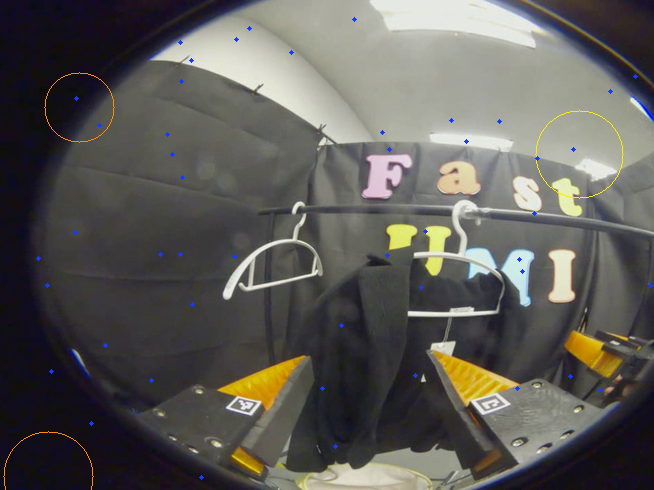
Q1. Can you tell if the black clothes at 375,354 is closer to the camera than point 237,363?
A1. Yes.

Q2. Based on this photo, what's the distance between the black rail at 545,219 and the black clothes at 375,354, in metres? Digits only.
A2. 0.319

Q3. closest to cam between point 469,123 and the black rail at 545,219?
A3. black rail at 545,219

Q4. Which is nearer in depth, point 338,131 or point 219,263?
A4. point 219,263

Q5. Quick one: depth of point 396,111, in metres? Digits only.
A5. 2.703

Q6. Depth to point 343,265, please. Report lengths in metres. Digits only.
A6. 1.174

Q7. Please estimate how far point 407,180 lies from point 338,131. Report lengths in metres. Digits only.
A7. 2.026

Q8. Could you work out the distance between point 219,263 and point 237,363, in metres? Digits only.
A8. 0.551

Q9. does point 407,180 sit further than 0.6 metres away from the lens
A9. Yes.

